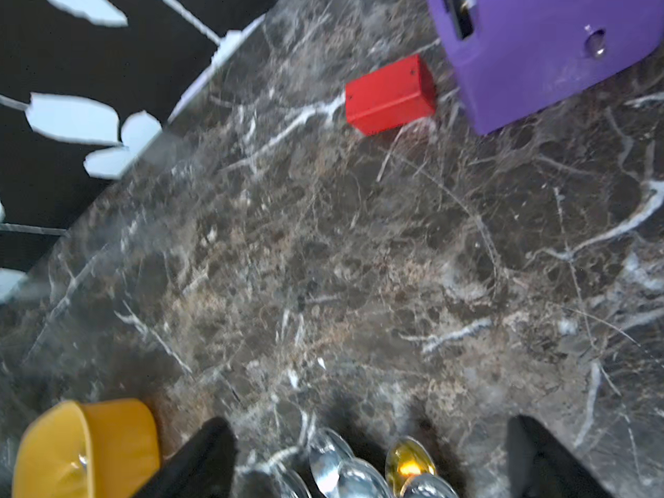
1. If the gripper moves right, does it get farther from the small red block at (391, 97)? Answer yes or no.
no
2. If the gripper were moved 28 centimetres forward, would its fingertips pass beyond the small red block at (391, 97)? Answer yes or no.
yes
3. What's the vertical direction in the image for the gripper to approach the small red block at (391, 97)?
up
